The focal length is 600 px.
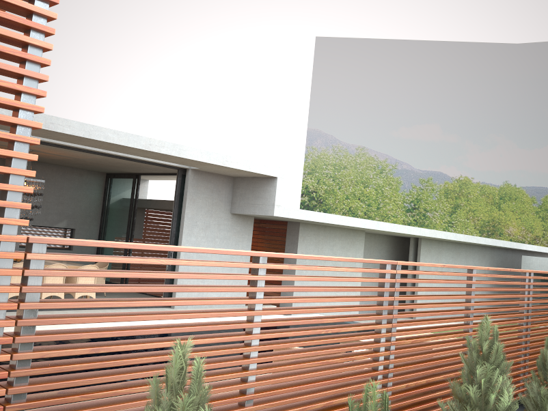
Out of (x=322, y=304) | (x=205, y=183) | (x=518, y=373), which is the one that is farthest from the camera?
(x=322, y=304)

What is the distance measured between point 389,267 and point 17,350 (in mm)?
3565

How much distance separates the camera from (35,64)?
3.18 metres

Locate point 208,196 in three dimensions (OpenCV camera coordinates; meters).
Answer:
(-1.58, -0.23, 14.69)

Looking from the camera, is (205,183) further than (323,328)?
Yes

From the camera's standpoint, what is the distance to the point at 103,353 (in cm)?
869

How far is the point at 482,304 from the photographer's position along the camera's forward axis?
7309 millimetres

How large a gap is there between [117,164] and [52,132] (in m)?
4.81

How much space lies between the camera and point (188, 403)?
9.28 feet

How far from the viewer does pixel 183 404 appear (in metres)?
2.83

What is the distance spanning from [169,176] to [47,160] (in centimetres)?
323

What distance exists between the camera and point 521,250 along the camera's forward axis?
29.7 metres

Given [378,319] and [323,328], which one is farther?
[378,319]

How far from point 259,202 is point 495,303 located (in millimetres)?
7750

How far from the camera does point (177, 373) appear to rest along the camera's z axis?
2.92 metres

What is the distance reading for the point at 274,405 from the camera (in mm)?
4613

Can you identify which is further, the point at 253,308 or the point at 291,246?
the point at 291,246

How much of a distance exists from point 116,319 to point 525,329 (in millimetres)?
6662

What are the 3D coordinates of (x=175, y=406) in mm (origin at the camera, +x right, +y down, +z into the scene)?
(-474, 974, 2986)

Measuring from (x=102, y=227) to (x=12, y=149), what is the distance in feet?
50.1

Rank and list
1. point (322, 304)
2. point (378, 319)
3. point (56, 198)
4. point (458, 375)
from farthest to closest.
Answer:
point (322, 304) > point (56, 198) > point (458, 375) > point (378, 319)

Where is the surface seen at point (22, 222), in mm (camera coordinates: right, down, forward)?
(-1294, 88, 3139)

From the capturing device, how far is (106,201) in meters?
17.9
